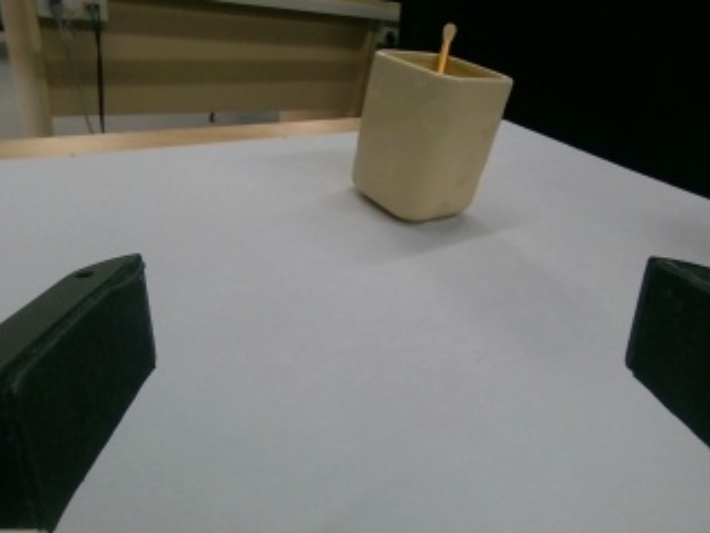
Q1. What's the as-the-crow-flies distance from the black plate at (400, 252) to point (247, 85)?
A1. I can't spot any black plate.

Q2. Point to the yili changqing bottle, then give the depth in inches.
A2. I can't spot any yili changqing bottle.

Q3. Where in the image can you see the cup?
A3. (431, 134)

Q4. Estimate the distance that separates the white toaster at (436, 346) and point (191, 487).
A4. This image doesn't seem to have a white toaster in it.

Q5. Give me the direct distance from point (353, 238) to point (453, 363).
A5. Around 5.0 inches, point to point.

